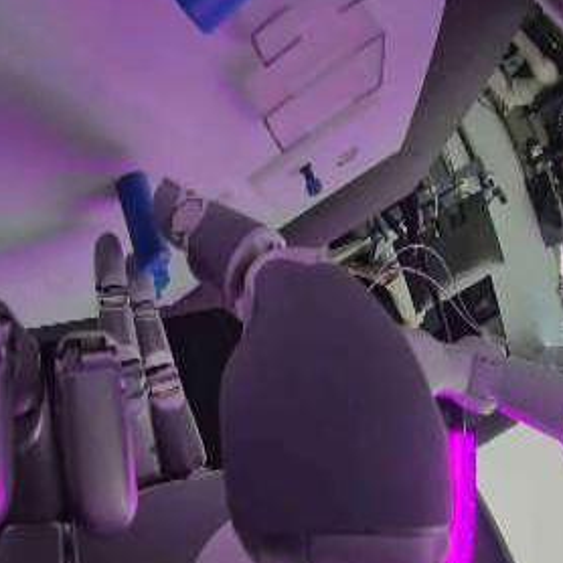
Between point column 448, row 207 and point column 318, row 140, the one that lies farther from the camera is point column 448, row 207.
Of the two, point column 7, row 134 and point column 363, row 45, the farther is point column 363, row 45.
In the comparison between point column 193, row 39 and point column 82, row 242, the closer to the camera is point column 193, row 39.
The camera's distance to point column 37, row 256 comes out to 118 millimeters.
